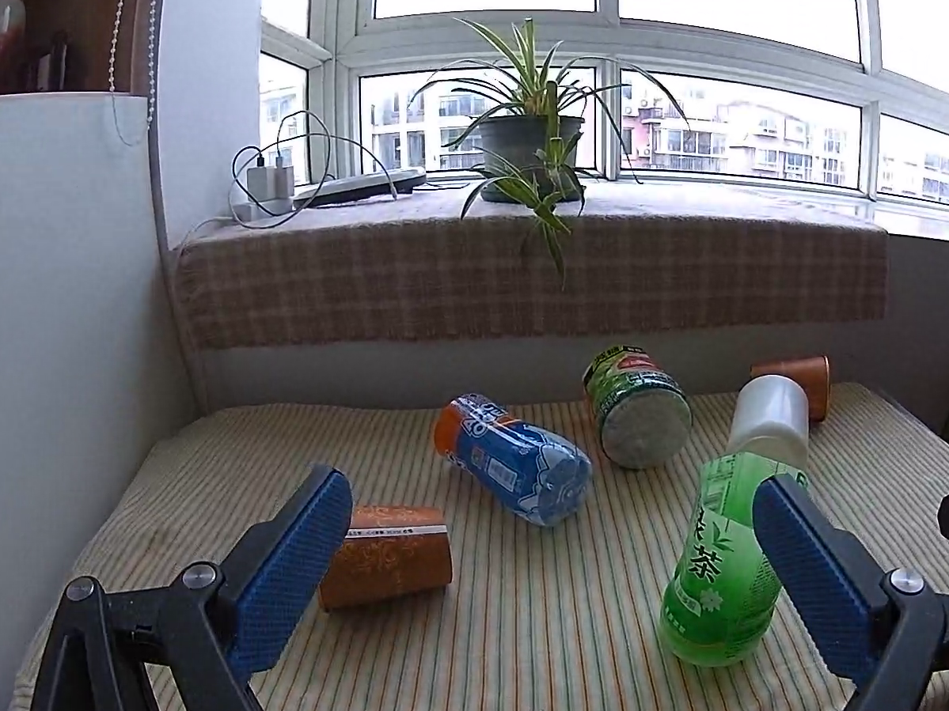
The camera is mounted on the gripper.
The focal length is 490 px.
How wide is the blue bottle at (515,470), for grasping purposes (cm)? Number only. -> 5.9
Which sits closer to the camera, the orange paper cup or the green tea bottle at (726,562), in this frame? -> green tea bottle
The blue bottle at (515,470) or the green-labelled can: which one is farther away from the camera? -> green-labelled can
